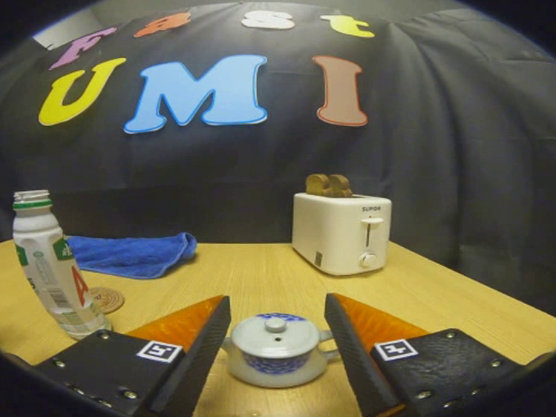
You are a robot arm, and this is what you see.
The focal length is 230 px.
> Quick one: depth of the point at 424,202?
Around 52.7cm.
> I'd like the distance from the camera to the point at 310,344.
Around 12.9cm.
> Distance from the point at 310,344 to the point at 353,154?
Around 54.8cm.
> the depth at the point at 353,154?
Around 56.8cm.
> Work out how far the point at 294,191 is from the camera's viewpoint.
Around 56.2cm.
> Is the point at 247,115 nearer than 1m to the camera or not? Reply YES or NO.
YES.
